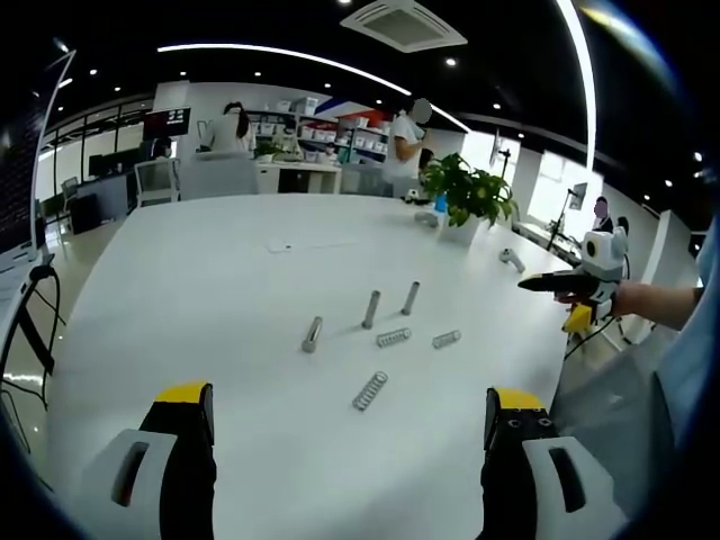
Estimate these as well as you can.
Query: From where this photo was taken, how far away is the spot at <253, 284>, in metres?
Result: 0.38
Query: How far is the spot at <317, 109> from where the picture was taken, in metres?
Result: 4.69
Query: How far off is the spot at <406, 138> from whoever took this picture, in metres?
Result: 1.46
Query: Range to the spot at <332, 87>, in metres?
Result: 4.43
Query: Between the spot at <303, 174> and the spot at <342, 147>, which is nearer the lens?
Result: spot at <303, 174>
